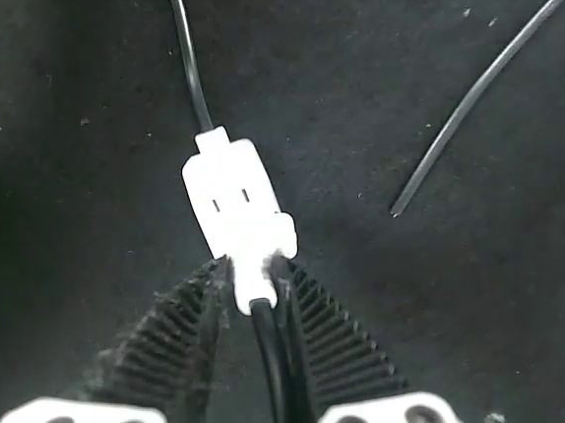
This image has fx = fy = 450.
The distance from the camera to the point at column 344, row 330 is 0.100 metres.
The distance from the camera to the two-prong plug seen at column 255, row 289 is 0.128 metres.
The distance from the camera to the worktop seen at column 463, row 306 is 0.203 metres.
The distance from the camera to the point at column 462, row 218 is 0.190 metres.
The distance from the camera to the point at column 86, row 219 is 0.184 metres.
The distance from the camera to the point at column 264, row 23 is 0.164 metres.
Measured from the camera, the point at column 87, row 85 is 0.168 metres away.
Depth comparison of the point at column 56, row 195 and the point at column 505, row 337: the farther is the point at column 505, row 337.
